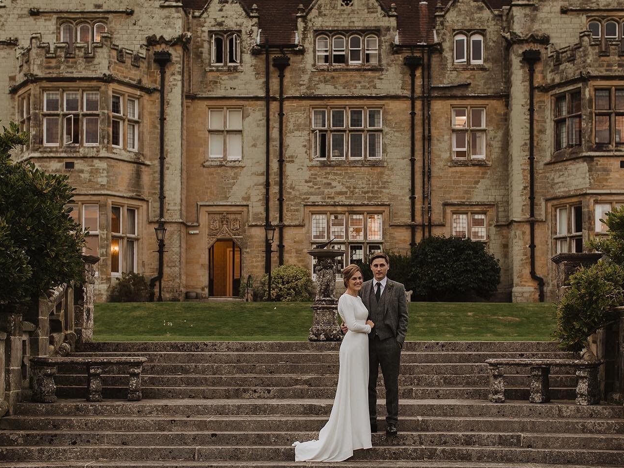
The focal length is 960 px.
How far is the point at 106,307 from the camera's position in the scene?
23134mm

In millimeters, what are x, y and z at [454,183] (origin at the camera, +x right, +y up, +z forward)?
(4346, 1543, 29020)

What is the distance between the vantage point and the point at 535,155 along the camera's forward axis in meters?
28.1

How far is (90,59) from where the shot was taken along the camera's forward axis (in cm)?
2707

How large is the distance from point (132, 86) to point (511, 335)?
14242 millimetres

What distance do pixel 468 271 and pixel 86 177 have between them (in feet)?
36.3

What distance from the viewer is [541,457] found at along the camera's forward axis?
10692 mm

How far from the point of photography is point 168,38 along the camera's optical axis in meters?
28.8

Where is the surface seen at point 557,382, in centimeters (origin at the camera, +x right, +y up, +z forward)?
(337, -204, 1307)

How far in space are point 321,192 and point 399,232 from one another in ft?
8.74

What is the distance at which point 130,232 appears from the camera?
1105 inches

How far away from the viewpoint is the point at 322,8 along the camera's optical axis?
2964 centimetres

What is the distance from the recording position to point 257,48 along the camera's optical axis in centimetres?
2918

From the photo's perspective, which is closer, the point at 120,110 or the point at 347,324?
the point at 347,324

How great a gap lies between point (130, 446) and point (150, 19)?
20.4 m

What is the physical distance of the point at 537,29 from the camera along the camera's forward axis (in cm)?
2855

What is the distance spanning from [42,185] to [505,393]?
21.9 ft

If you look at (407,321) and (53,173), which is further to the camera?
(53,173)

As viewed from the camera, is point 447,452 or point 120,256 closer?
point 447,452

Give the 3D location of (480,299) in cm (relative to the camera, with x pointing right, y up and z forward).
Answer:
(498, -193, 2812)

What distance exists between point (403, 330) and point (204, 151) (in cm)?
1947
